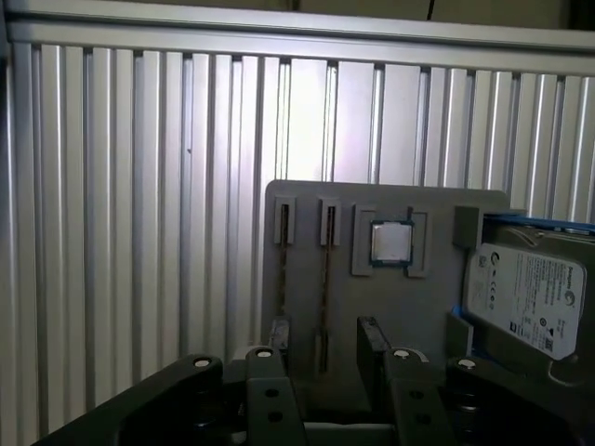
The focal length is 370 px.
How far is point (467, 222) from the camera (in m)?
0.290
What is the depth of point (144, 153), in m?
0.303
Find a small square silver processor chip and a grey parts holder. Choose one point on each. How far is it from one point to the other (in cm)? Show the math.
Small square silver processor chip: at (391, 236), depth ≈ 29.8 cm
Grey parts holder: at (410, 299), depth ≈ 31.5 cm
Gap in the image plane ≈ 5.8 cm
Depth gap = 31.5 − 29.8 = 1.7 cm
Total distance = √(gap in the image plane² + depth gap²) = √(5.8² + 1.7²) = 6.0 cm
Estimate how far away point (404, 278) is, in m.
0.312
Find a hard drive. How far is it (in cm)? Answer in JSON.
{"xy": [530, 283], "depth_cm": 23.2}
